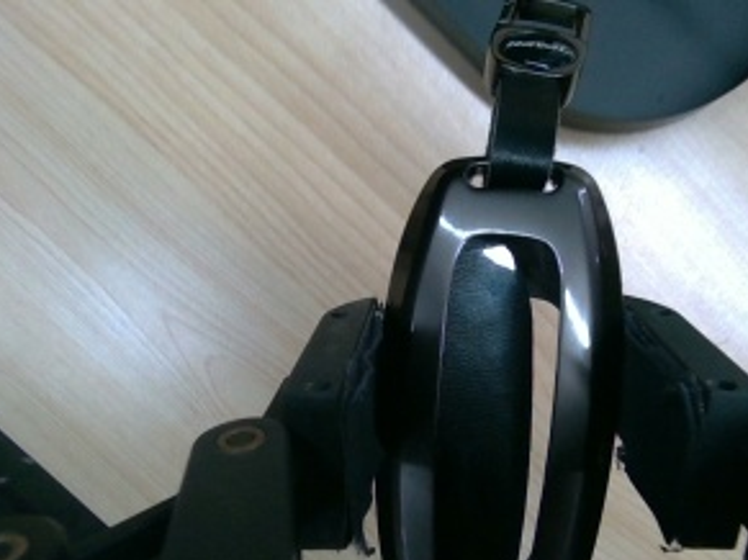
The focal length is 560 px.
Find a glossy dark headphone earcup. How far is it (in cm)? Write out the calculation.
Position in the image: (481, 417)
Endpoints: (438, 424), (528, 428)
Size in pixels = √((528 - 438)² + (428 - 424)²) = 90 px
Actual size ≈ 1.5 cm
Distance = focal length × actual size / size in pixels = 560 × 1.5 / 90 = 9.3 cm
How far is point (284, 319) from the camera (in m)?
0.26
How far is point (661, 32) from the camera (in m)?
0.24
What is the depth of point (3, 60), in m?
0.25
